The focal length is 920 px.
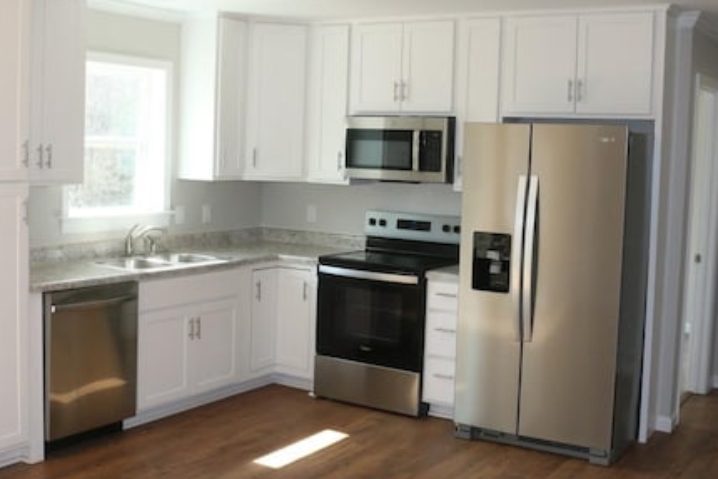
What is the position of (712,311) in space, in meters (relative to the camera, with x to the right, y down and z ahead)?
(2.37, 0.48, 6.18)

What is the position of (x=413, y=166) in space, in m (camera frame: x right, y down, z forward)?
(0.32, -0.44, 5.46)

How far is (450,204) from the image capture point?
19.3 feet

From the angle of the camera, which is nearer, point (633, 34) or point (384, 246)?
point (633, 34)

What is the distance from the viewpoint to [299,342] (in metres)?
5.86

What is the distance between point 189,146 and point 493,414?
253 centimetres

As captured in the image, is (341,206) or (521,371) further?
(341,206)

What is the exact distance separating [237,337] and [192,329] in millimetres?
424

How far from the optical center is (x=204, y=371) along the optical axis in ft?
17.8

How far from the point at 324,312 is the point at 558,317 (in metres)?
1.55

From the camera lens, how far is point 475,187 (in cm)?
490

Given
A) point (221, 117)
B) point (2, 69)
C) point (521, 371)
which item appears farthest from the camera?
point (221, 117)

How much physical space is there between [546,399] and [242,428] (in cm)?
167

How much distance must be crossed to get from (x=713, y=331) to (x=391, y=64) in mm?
2862

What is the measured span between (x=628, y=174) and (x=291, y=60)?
2.41 m

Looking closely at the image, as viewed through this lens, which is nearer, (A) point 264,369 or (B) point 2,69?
(B) point 2,69

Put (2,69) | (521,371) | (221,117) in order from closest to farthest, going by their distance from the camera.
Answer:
(2,69), (521,371), (221,117)

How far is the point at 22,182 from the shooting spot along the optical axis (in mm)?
4266

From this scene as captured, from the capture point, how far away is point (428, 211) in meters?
5.96

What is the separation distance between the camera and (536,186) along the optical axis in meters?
4.70

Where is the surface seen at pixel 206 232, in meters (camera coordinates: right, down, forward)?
(-1.03, -0.05, 6.23)

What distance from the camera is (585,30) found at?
16.4 feet

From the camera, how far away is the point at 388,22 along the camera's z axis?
563 centimetres
